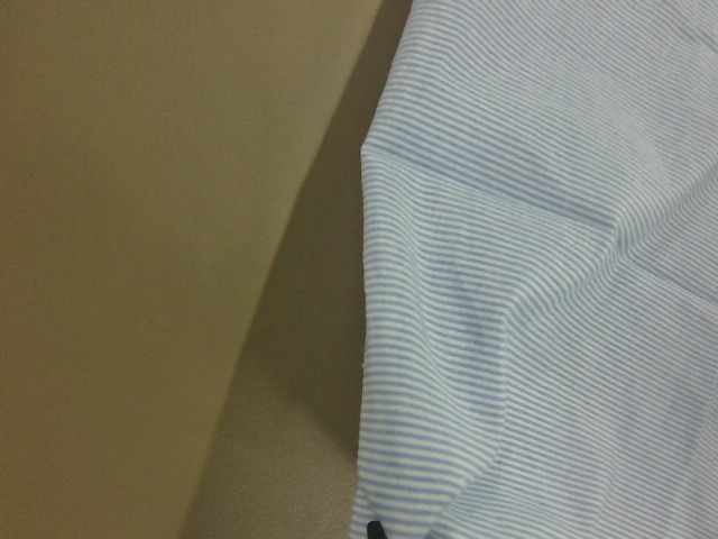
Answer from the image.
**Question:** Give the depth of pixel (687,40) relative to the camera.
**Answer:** Around 9.2 inches.

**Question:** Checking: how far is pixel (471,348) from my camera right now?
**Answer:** Around 7.0 inches.

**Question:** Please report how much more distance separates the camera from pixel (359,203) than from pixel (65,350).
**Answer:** Around 1.1 inches.

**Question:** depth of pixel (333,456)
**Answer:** Around 7.6 inches.

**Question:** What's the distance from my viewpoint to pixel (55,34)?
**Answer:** Around 6.6 inches.

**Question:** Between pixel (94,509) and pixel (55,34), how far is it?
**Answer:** Around 6.1 inches.

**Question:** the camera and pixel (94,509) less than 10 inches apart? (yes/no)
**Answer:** Yes.

